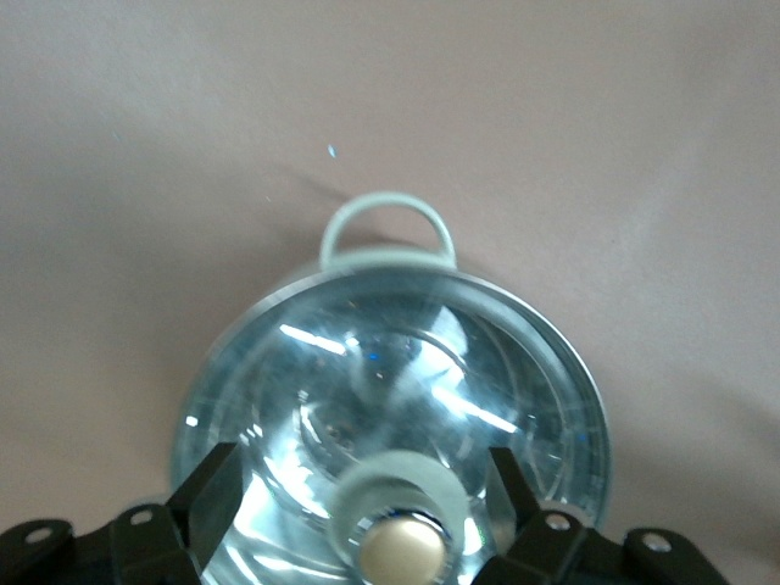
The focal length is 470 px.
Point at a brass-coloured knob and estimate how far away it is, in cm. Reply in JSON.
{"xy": [399, 547], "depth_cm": 19.7}
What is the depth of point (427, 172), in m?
0.365
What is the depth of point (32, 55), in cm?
33.7
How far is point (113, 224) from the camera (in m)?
0.358
